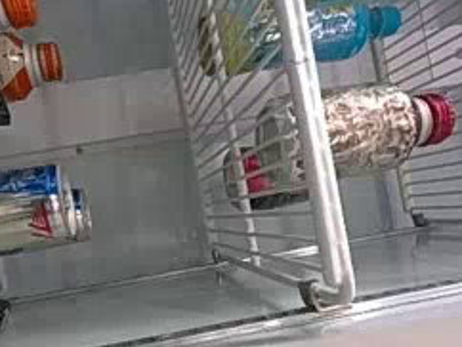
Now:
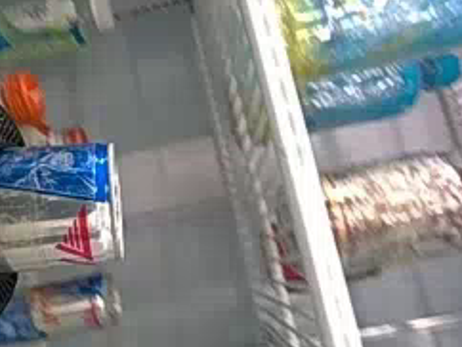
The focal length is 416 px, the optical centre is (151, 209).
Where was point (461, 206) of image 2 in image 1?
[410, 126]
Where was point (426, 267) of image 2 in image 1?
[348, 199]
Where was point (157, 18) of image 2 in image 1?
out of view
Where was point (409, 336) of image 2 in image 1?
hidden
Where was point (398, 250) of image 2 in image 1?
[359, 161]
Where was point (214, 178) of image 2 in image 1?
[174, 109]
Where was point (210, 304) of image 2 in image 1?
[166, 227]
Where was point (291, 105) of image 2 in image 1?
[302, 22]
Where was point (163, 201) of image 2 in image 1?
[124, 129]
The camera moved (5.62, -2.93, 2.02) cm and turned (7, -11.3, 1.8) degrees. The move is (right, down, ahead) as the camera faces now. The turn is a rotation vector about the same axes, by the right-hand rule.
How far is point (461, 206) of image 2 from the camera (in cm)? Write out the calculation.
In image 1: (410, 126)
Lens distortion: small
With the camera's turn undone = (410, 126) rotated by (-7, 11.3, -1.8) degrees = (532, 158)
Parallax in x = 532 - 461 = 71 px
Pixels from centre = 532 - 151 = 381 px
Depth = (focal length · move right - pixels from centre · move ahead) / parallax = (416 · 5.62 - 381 · 2.02) / 71 = (2337.92 - 769.62) / 71 = 1568.3 / 71 = 22.1 cm
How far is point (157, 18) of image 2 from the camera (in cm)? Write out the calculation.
In image 1: out of view, so can't triangulate
Depth ≈ 59.5 cm
